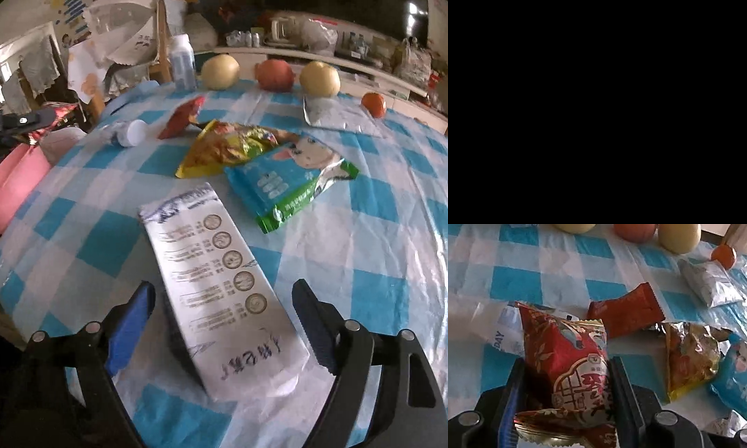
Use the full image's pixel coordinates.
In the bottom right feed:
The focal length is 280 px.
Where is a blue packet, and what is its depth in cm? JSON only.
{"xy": [739, 376], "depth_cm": 24.9}
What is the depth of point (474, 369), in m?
0.213
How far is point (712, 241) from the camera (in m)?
1.821
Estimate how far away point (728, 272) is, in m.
0.496
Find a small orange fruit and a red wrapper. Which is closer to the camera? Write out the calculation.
Small orange fruit: pixel (724, 257), depth ≈ 47.6 cm
Red wrapper: pixel (625, 310), depth ≈ 26.9 cm
Comparison: 26.9 < 47.6
Closer to the camera: red wrapper
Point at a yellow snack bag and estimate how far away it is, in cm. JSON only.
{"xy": [691, 358], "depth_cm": 24.9}
